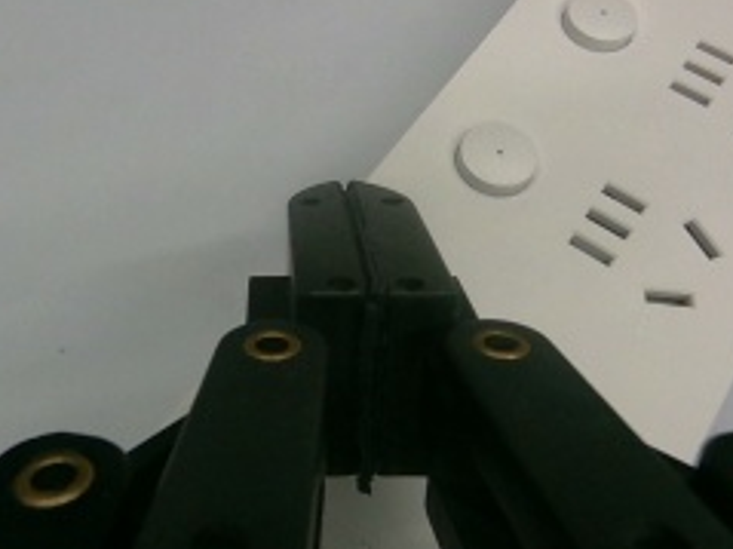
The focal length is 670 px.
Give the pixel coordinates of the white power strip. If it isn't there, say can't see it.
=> [691, 139]
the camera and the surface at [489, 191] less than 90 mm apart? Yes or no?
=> No.
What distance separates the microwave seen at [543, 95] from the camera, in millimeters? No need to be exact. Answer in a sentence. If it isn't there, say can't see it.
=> can't see it
